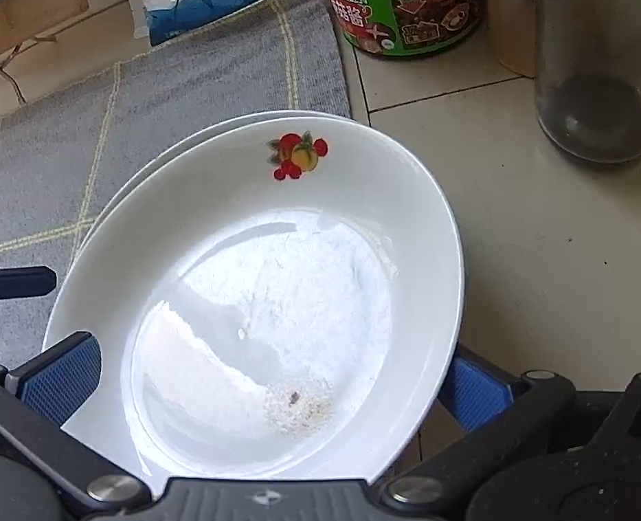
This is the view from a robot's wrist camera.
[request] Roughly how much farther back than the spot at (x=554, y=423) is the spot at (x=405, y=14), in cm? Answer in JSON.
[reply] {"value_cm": 17.5}
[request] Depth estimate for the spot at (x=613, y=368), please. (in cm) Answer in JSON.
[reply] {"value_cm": 18.0}
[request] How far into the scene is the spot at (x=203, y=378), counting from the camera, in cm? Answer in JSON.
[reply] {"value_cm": 16.7}
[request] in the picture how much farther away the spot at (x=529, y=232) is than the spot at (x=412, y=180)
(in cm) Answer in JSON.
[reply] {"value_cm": 6.5}
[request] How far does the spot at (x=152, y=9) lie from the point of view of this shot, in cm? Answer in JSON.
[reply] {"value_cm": 35.0}
